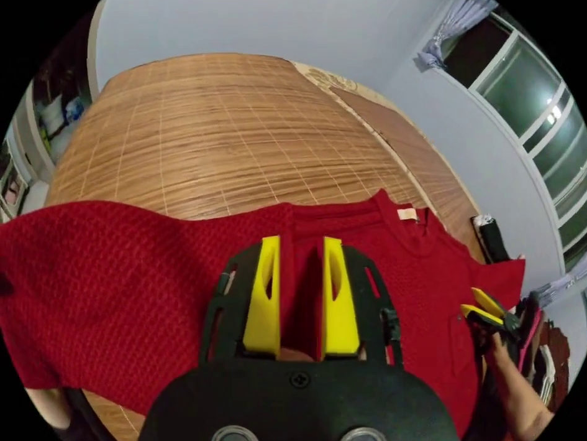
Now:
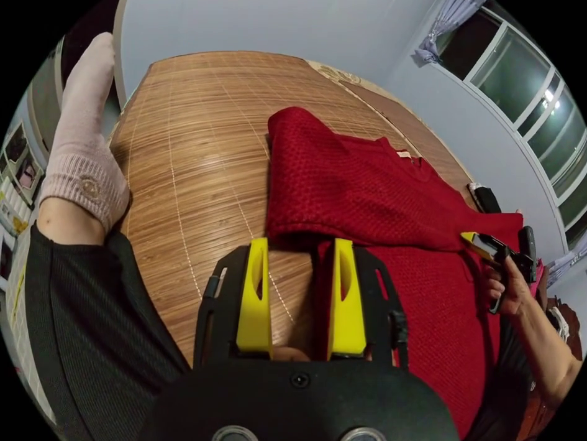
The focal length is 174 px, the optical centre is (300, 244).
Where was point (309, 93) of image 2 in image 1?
[282, 113]
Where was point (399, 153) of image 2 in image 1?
[400, 213]
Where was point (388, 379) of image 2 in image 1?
on the gripper
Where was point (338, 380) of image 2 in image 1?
on the gripper
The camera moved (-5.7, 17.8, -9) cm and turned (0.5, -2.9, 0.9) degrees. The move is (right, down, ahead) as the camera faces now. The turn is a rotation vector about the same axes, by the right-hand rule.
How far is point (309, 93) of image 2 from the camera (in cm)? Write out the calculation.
In image 1: (282, 113)
Lens distortion: too large to triangulate
Depth by eye ≈ 42.0 cm
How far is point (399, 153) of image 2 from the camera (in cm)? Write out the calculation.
In image 1: (400, 213)
Lens distortion: too large to triangulate
Depth by eye ≈ 38.3 cm
